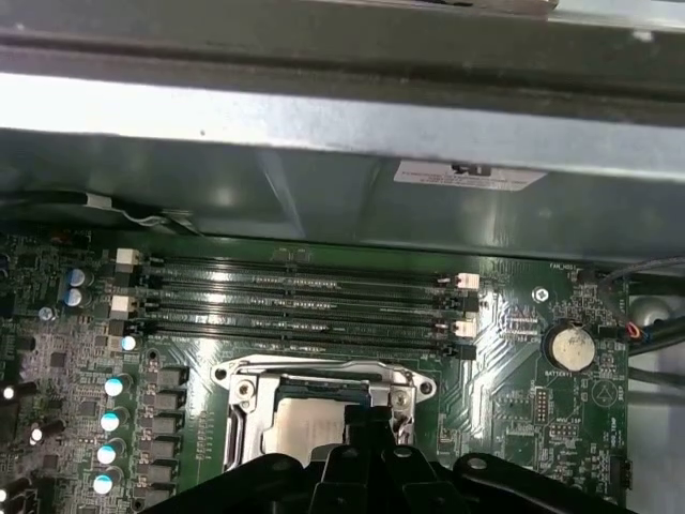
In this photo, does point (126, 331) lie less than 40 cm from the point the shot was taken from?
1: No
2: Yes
2
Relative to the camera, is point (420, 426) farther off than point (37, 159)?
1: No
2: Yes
2
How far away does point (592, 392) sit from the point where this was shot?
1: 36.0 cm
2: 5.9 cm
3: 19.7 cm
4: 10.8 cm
3
